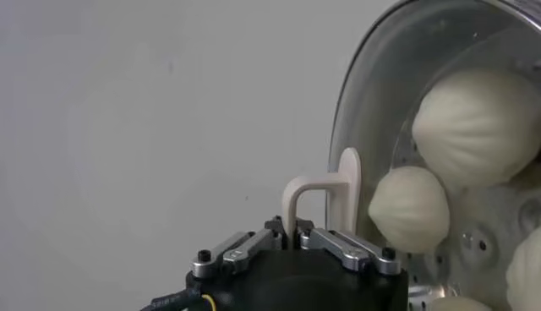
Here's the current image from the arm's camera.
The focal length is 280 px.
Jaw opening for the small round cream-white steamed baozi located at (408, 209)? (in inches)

about 2.5 inches

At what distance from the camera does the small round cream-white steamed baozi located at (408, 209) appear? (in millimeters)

about 233 millimeters

